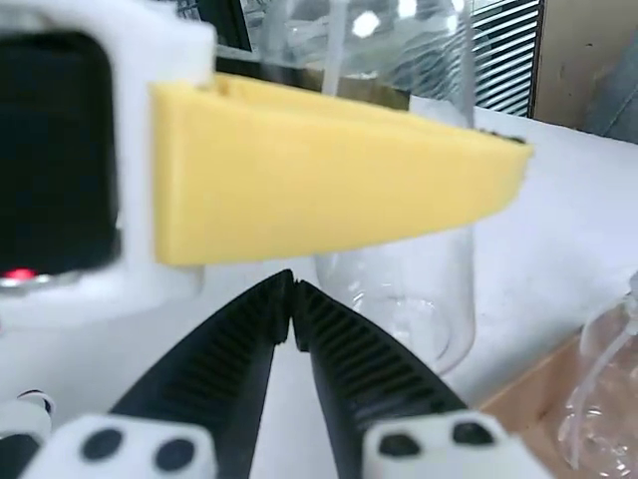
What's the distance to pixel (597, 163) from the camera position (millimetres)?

I'd estimate 450 mm.

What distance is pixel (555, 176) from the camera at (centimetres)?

About 44.1 cm from the camera.

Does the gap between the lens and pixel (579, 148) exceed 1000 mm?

No

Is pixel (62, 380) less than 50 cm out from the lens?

Yes

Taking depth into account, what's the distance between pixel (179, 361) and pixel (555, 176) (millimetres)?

It's about 437 mm.

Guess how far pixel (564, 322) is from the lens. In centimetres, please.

The depth is 30.1 cm.

